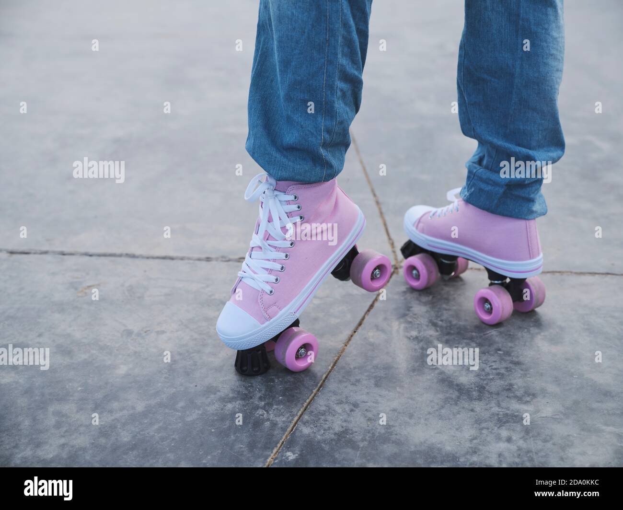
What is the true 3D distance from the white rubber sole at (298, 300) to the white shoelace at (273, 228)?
10 cm
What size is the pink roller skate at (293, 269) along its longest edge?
27 cm
